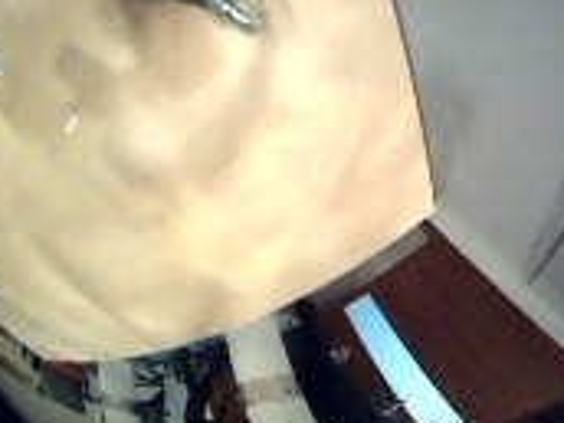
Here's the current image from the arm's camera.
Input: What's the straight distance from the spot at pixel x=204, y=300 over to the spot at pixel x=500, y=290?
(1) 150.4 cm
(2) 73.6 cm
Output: 1
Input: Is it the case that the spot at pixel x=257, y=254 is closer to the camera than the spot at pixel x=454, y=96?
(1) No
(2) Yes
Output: 2
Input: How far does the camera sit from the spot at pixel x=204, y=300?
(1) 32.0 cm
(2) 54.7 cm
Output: 1
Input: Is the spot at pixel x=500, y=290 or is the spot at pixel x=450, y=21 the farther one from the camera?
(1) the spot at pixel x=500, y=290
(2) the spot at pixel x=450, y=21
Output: 1
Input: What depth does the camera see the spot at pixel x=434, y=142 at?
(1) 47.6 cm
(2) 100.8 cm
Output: 2
